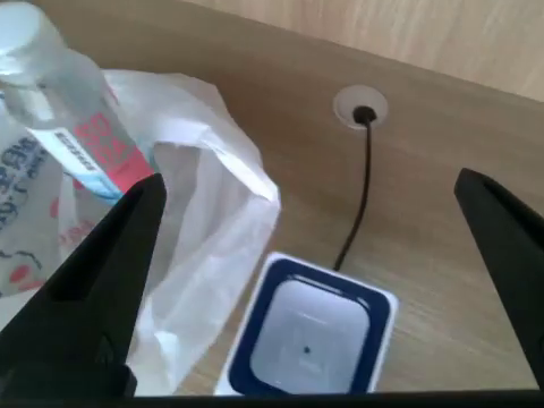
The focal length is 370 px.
**Question:** quick check: the scanner near (x=314, y=282) or the point at (x=64, y=231) closer to cam? Answer in JSON.
**Answer:** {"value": "scanner near (x=314, y=282)"}

**Question:** Can you tell if the point at (x=340, y=254) is closer to the camera than the point at (x=330, y=354)? Answer in JSON.
**Answer:** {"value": false}

**Question:** Compute the norm of the vector from the scanner near (x=314, y=282) to the point at (x=64, y=231). (Unit: meters) Answer in JSON.
**Answer:** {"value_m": 0.224}

**Question:** Which is at a greater distance from the camera, the point at (x=519, y=232) or the point at (x=417, y=211)? Answer in JSON.
**Answer:** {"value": "point at (x=417, y=211)"}

**Question:** Work out which of the point at (x=510, y=111) and the point at (x=40, y=277) is closer to the camera. Answer in JSON.
**Answer:** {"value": "point at (x=40, y=277)"}

**Question:** Measure the point at (x=510, y=111) to the point at (x=417, y=211), straight line. (Unit: meters) Answer in JSON.
**Answer:** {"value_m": 0.173}

